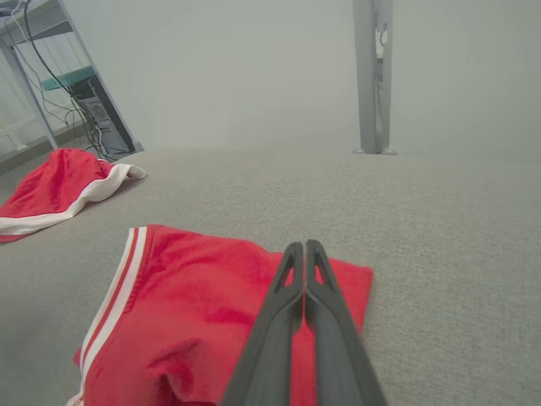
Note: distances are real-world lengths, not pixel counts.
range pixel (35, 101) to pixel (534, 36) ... 214.8 cm.
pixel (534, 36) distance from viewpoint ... 41.4 cm.
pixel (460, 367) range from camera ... 14.2 cm.
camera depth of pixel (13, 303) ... 31.2 cm.
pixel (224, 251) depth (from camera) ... 23.3 cm.
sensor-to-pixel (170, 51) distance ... 84.9 cm.
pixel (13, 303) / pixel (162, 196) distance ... 19.9 cm.
